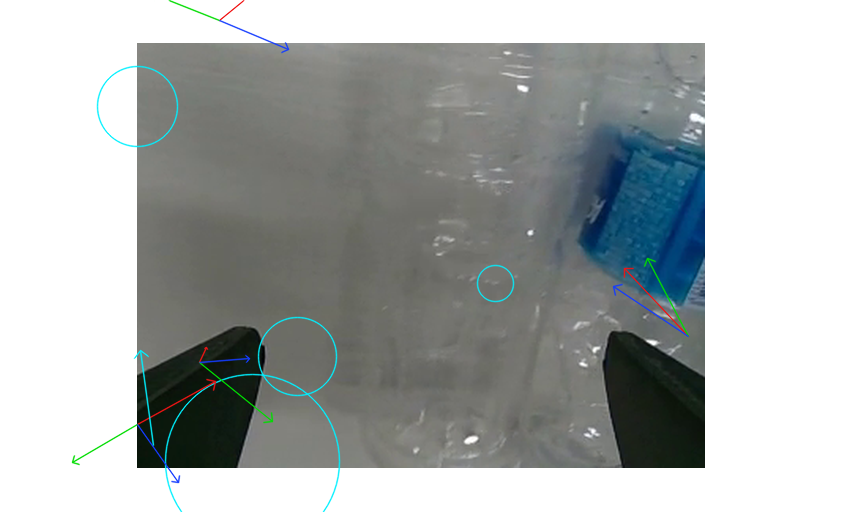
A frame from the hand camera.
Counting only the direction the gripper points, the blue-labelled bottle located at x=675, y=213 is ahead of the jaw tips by 5.7 centimetres.
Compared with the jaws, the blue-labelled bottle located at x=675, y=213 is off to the right.
